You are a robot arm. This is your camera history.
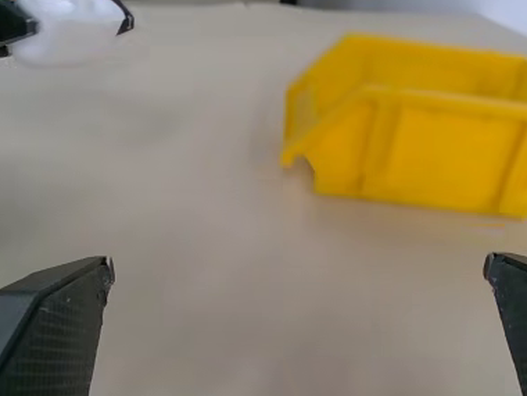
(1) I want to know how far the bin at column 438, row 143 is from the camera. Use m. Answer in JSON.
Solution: {"value_m": 0.330}
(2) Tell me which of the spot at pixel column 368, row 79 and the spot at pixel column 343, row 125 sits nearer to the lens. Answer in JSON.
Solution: {"value": "spot at pixel column 343, row 125"}
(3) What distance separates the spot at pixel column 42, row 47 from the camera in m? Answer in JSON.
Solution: {"value_m": 0.272}
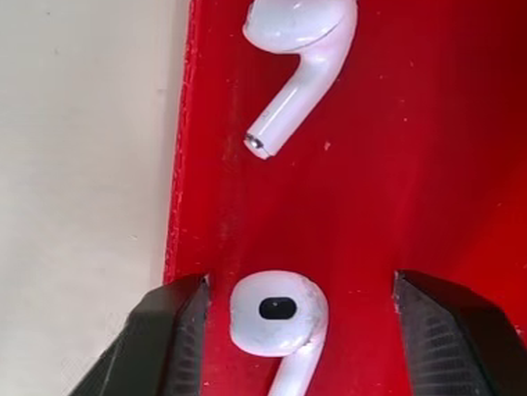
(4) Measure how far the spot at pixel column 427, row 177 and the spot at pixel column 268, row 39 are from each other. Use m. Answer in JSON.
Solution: {"value_m": 0.041}
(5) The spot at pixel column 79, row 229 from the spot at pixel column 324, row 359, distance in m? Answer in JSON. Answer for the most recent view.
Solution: {"value_m": 0.057}
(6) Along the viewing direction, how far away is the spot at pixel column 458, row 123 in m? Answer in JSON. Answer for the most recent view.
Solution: {"value_m": 0.110}
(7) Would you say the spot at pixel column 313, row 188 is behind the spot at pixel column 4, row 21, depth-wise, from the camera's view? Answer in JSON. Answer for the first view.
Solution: {"value": true}
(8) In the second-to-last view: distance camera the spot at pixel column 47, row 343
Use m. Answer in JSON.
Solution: {"value_m": 0.072}
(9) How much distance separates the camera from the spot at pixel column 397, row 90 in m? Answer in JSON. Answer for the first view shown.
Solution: {"value_m": 0.312}
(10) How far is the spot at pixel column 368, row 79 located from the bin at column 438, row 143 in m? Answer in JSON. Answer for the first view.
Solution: {"value_m": 0.112}
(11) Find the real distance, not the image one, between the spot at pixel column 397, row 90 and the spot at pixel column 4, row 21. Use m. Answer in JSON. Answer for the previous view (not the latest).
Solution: {"value_m": 0.202}
